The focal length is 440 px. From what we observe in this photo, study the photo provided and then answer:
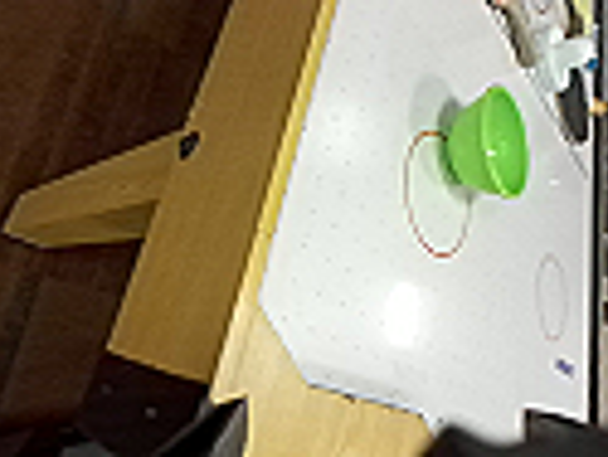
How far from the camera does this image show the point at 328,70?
337mm

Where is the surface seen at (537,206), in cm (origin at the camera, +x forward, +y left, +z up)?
(64.1, -34.0, 3.2)

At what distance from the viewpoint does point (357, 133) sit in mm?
357

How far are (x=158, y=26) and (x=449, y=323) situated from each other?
1019mm

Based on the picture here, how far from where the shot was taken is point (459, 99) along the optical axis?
48.9 cm

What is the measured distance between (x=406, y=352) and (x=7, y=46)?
95.0cm

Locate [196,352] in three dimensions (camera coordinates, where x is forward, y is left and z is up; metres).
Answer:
(0.254, 0.062, -0.071)

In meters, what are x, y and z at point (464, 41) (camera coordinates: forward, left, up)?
(0.510, -0.186, 0.217)

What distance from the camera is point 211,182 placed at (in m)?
0.315

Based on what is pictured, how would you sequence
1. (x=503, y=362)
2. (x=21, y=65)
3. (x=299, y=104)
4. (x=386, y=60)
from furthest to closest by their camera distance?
1. (x=21, y=65)
2. (x=503, y=362)
3. (x=386, y=60)
4. (x=299, y=104)

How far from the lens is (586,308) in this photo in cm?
76.0

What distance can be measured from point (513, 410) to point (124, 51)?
104.6cm

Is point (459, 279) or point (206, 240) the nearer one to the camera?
point (206, 240)

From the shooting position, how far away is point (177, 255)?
30.8 cm

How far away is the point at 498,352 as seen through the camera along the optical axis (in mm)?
503

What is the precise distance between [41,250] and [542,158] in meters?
0.924

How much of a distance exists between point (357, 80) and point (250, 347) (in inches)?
9.01

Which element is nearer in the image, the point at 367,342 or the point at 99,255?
the point at 367,342

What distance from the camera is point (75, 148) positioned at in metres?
0.939

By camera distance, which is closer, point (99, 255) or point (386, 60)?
point (386, 60)

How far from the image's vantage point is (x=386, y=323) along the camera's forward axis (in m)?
0.362

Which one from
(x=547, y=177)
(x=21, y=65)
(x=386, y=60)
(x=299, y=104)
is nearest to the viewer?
(x=299, y=104)

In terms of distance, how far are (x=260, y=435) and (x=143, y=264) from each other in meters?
0.149
